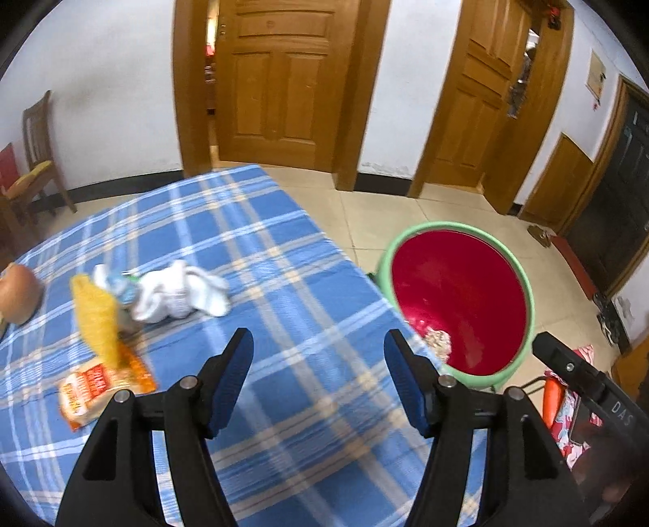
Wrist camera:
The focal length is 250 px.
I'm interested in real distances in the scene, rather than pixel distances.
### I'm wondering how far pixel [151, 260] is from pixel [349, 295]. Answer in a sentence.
The estimated distance from pixel [151, 260] to pixel [349, 295] is 208 mm.

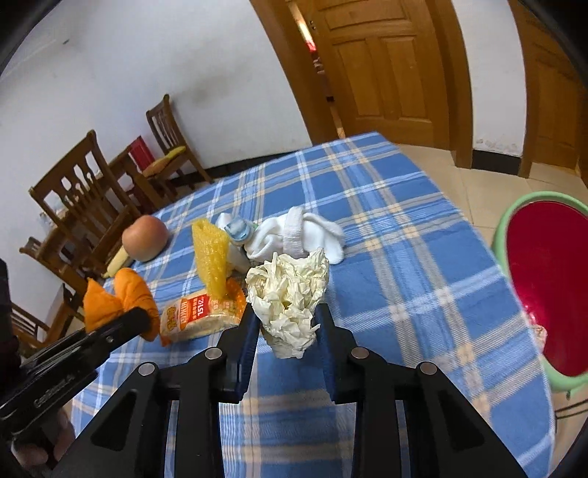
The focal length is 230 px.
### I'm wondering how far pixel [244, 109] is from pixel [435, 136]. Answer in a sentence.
The estimated distance from pixel [244, 109] to pixel [435, 136] is 1241 mm.

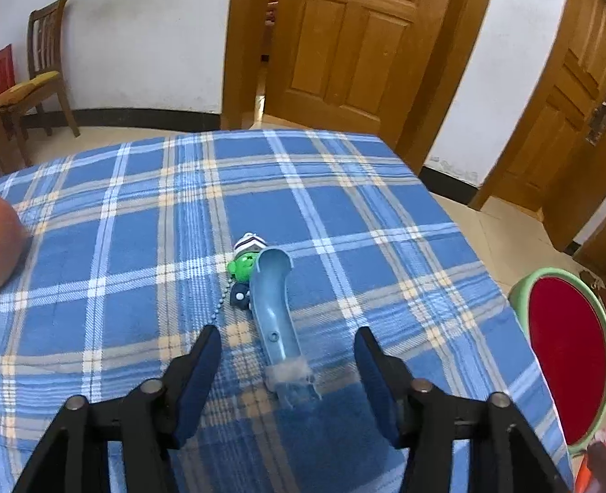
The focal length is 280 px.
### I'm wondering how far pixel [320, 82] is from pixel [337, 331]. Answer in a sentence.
The estimated distance from pixel [320, 82] to pixel [337, 331] is 1452 mm.

